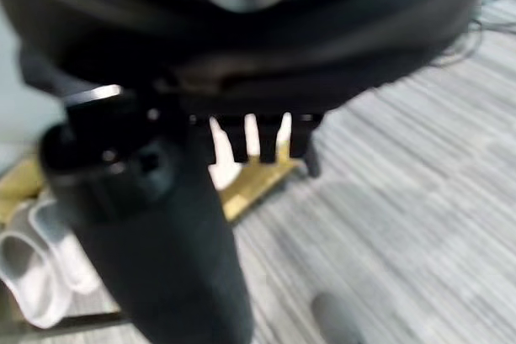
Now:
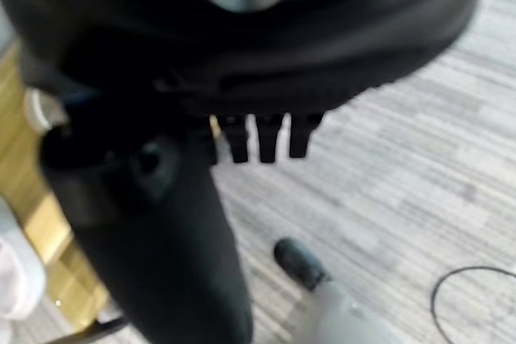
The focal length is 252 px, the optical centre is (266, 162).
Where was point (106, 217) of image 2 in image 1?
on the gripper
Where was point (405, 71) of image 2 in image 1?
on the gripper
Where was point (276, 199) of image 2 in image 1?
[330, 247]
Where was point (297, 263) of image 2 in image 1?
[338, 324]
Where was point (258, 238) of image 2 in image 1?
[302, 281]
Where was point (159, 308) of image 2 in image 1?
on the gripper
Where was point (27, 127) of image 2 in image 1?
hidden
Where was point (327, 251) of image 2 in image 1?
[372, 321]
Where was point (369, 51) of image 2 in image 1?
on the gripper
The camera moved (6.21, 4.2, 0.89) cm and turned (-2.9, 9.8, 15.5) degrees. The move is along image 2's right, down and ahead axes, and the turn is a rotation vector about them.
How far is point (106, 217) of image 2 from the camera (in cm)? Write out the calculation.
Same point in image 1: it moves with the camera, so can't triangulate
Depth ≈ 6.3 cm
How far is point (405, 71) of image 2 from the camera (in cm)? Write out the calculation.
Same point in image 1: it moves with the camera, so can't triangulate
Depth ≈ 6.0 cm
